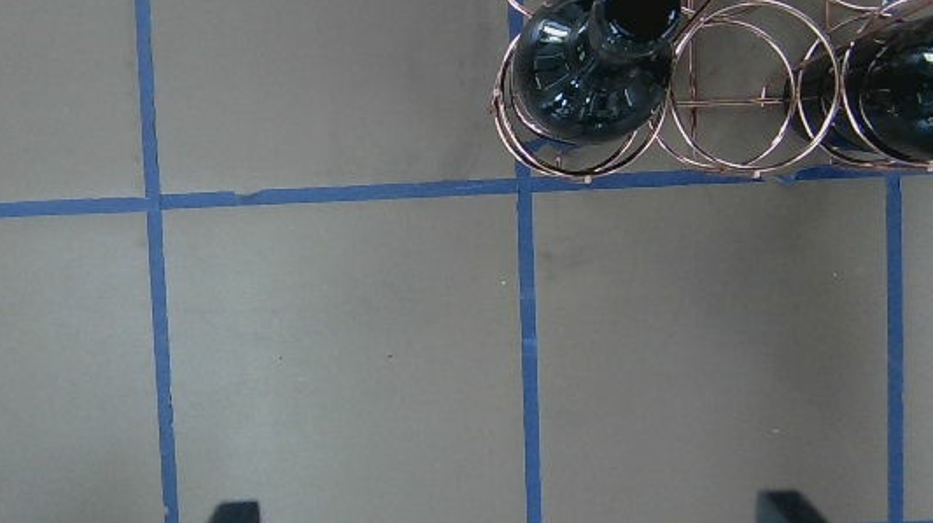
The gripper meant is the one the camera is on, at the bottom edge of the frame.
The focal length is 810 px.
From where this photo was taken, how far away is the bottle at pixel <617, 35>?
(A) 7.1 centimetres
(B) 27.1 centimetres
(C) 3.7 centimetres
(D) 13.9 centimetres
B
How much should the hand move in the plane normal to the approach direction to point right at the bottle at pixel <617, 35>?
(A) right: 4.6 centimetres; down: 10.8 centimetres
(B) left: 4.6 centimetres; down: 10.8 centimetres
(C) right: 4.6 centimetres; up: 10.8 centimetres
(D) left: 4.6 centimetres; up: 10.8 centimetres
C
